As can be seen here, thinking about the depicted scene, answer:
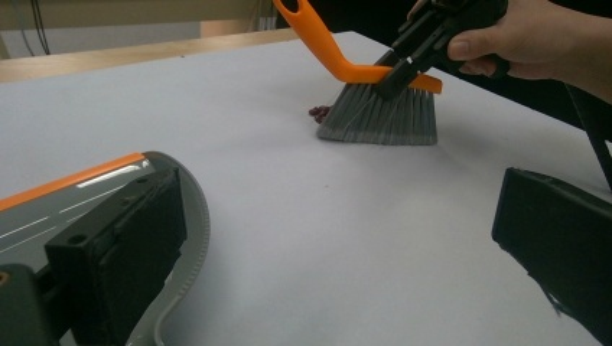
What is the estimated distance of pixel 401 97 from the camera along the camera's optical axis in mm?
324

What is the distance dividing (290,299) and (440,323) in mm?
94

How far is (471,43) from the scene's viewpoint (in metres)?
0.262

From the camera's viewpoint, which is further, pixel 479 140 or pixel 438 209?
pixel 479 140

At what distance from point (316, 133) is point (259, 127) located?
6.1 centimetres

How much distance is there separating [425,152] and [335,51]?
149 millimetres

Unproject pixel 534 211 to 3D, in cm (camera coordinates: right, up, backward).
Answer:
(6.0, -1.0, -8.2)

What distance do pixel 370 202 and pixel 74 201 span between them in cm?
21.6

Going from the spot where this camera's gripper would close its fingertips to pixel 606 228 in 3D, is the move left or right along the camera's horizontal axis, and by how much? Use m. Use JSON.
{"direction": "right", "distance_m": 0.054}

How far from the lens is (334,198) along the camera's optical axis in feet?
0.858

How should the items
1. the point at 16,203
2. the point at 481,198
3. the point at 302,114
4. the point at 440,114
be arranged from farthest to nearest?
the point at 440,114 > the point at 302,114 > the point at 481,198 > the point at 16,203

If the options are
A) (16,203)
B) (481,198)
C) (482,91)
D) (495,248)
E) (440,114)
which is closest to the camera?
(16,203)

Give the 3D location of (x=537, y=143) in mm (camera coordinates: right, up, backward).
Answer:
(313, 40, -419)

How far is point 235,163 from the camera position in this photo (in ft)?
0.892

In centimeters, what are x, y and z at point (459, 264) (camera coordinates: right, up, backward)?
(11.4, -6.8, -23.1)

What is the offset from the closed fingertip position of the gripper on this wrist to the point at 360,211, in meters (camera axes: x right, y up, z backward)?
(0.034, -0.029, -0.144)

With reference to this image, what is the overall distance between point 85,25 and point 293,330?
154.9 cm

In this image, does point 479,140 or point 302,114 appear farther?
point 479,140

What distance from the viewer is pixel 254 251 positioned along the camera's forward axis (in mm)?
207

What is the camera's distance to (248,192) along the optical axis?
9.78 inches

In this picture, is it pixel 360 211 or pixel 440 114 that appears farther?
pixel 440 114

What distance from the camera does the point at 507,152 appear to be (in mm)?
383

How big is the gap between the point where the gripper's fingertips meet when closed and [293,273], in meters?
0.110

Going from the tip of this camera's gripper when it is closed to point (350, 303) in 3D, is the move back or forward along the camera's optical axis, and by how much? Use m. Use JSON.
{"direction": "forward", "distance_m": 0.080}

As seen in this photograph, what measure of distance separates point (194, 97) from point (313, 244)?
223 mm

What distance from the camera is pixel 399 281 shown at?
0.688ft

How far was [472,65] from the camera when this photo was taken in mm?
308
